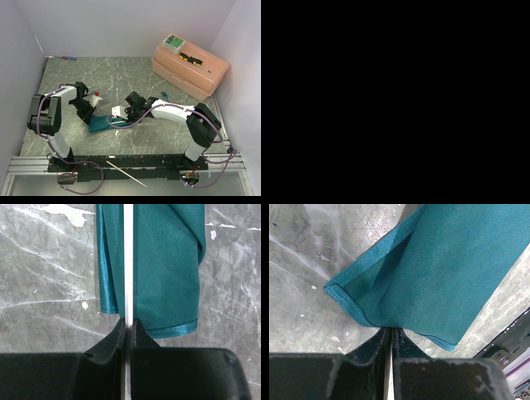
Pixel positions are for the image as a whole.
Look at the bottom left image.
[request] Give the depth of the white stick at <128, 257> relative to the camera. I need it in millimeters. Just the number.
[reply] 141
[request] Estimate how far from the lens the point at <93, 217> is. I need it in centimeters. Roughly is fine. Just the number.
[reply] 15
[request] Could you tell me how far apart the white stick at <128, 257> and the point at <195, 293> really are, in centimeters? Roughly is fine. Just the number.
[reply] 6
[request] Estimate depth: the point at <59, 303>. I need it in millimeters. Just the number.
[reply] 175
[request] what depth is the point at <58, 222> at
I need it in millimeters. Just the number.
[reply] 149
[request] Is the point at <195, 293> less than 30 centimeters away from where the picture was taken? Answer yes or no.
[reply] yes
